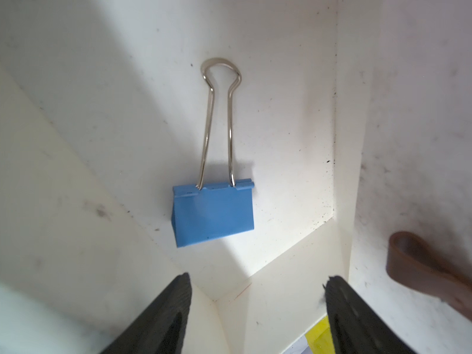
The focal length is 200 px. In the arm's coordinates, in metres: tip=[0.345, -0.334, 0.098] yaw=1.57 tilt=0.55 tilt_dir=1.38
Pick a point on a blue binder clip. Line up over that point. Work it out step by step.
Blue binder clip: at (213, 209)
Where the gripper would land: (222, 218)
Error right in the image ≈ -0.004 m
Error up in the image ≈ 0.007 m
Image right, in the arm's axes = (cos(yaw), sin(yaw)) = (cos(1.57), sin(1.57)) = (0.001, 1.000)
Image up, in the arm's axes = (-sin(yaw), cos(yaw)) = (-1.000, 0.001)
Move = error right * image right + error up * image up = -0.004 * (0.001, 1.000) + 0.007 * (-1.000, 0.001) = (-0.007, -0.004) m
Goal = tip + move = (0.345, -0.334) + (-0.007, -0.004) = (0.338, -0.338) m
Distance to move = sqrt((-0.007)^2 + (-0.004)^2) = 0.008 m
Already lined up (within 0.02 m)? 0.008 < 0.02, so yes
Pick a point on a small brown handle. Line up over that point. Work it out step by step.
Small brown handle: at (416, 267)
Where the gripper would land: (222, 218)
Error right in the image ≈ 0.044 m
Error up in the image ≈ 0.028 m (measured in the arm's xy plane; from this camera angle, the point appears below the landing spot)
Image right, in the arm's axes = (cos(yaw), sin(yaw)) = (cos(1.57), sin(1.57)) = (0.001, 1.000)
Image up, in the arm's axes = (-sin(yaw), cos(yaw)) = (-1.000, 0.001)
Move = error right * image right + error up * image up = 0.044 * (0.001, 1.000) + 0.028 * (-1.000, 0.001) = (-0.028, 0.044) m
Goal = tip + move = (0.345, -0.334) + (-0.028, 0.044) = (0.317, -0.290) m
Distance to move = sqrt((-0.028)^2 + 0.044^2) = 0.052 m
Already lined up (within 0.02 m)? 0.052 >= 0.02, so no
